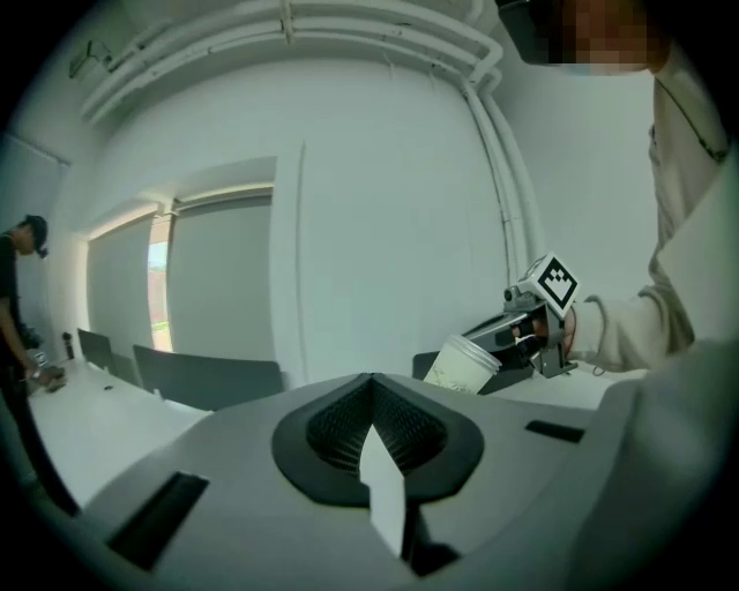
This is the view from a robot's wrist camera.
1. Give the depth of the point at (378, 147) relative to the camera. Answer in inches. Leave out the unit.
25.2
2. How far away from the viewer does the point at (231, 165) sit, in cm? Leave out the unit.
52.0
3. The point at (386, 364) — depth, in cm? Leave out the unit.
65.1
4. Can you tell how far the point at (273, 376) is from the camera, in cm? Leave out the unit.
48.9
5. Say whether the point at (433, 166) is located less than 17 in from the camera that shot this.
no
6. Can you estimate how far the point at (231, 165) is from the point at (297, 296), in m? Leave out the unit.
0.644
